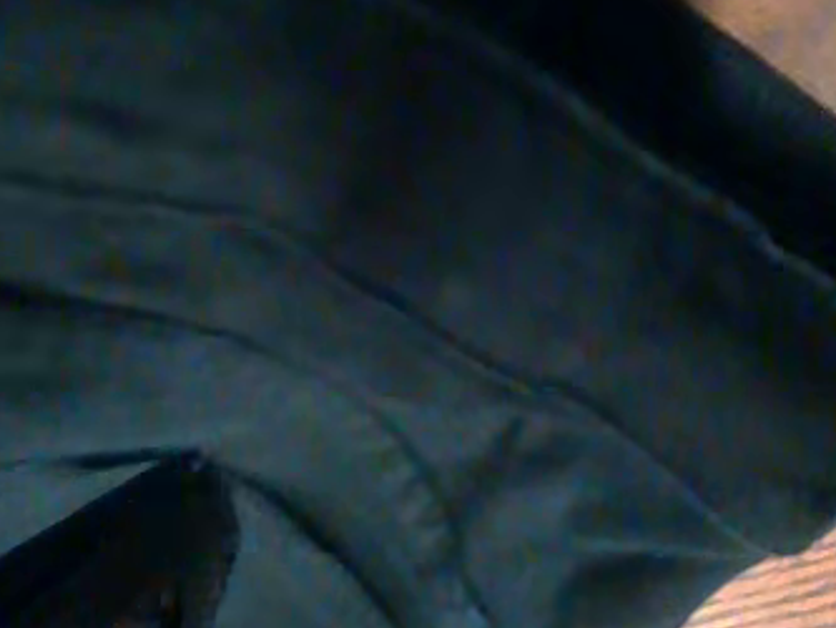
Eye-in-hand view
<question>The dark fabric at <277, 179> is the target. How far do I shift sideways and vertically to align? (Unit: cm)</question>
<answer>4.2 cm to the left, then 1.8 cm up.</answer>
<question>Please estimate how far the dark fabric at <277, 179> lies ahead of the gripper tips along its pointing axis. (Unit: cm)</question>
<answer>5.1 cm.</answer>
